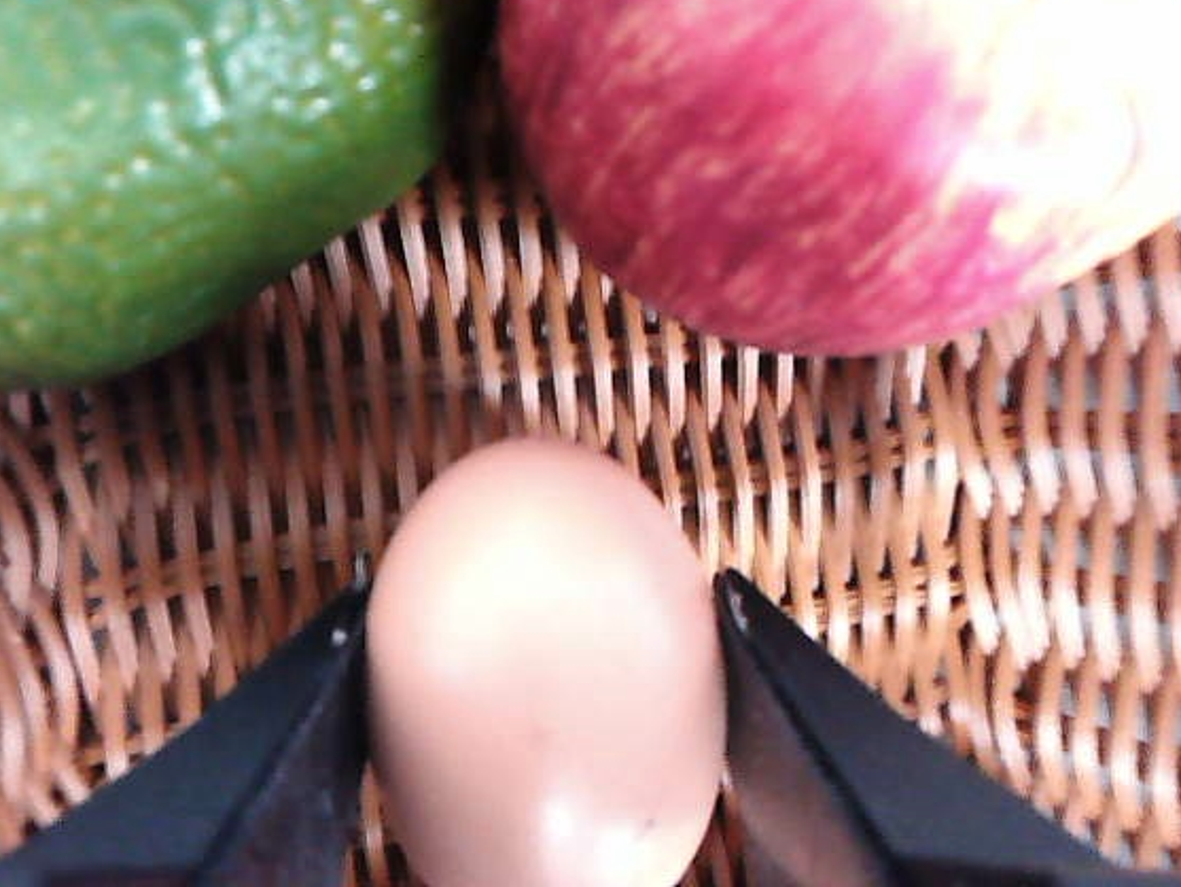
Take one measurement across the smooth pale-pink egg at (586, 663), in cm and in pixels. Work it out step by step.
True size ≈ 3.9 cm
Edge pixels: (369, 663), (719, 663)
Size in pixels = 719 - 369 = 350 px
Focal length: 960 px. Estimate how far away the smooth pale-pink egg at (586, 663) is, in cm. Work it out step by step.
Distance = focal length · true size / size in pixels = 960 · 3.9 / 350 = 10.7 cm
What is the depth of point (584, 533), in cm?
10.3
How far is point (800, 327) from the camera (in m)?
0.082
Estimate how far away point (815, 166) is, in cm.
6.8
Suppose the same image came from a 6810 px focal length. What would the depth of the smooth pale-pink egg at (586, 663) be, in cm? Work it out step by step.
Distance = focal length · true size / size in pixels = 6810 · 3.9 / 350 = 75.9 cm
